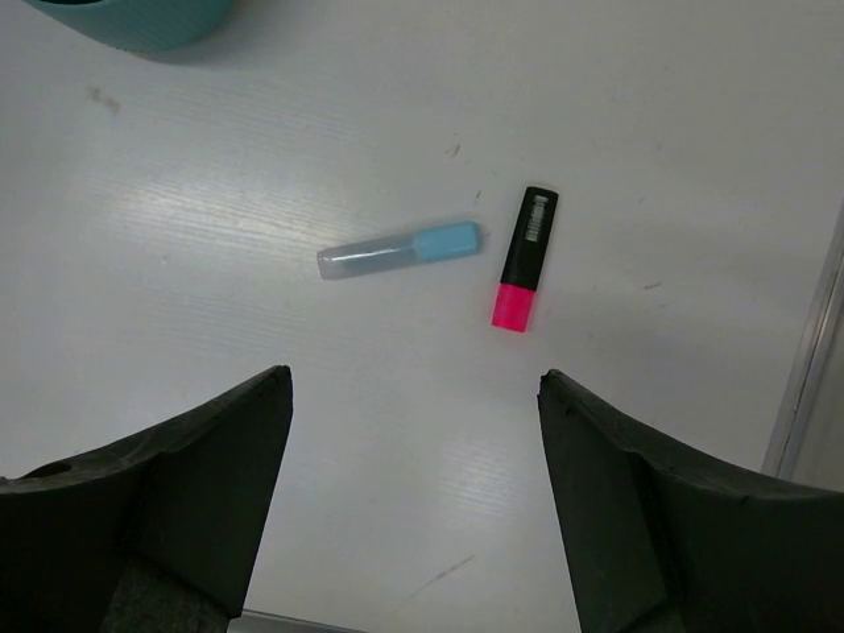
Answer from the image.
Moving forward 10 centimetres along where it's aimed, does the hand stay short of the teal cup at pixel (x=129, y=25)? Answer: Yes.
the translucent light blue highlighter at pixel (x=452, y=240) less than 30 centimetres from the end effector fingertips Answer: Yes.
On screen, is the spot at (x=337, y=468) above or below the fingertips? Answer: The spot at (x=337, y=468) appears below the fingertips in the shot.
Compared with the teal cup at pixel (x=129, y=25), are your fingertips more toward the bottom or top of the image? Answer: The fingertips are nearer the bottom of the image than the teal cup at pixel (x=129, y=25).
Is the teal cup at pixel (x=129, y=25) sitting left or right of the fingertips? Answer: Left, no doubt.
